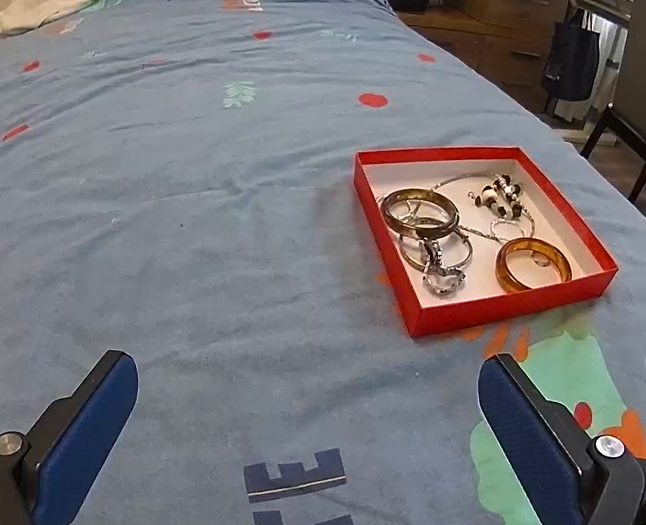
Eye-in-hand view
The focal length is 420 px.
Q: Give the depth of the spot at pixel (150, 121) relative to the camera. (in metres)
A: 0.513m, roughly.
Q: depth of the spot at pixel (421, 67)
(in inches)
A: It's about 29.5in away.
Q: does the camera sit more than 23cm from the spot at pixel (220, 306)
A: Yes.
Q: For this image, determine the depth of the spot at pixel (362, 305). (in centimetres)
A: It's about 32.4cm away.
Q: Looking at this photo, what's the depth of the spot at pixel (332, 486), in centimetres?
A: About 23.0cm from the camera.
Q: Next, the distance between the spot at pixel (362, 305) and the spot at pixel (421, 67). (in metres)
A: That's roughly 0.616m.
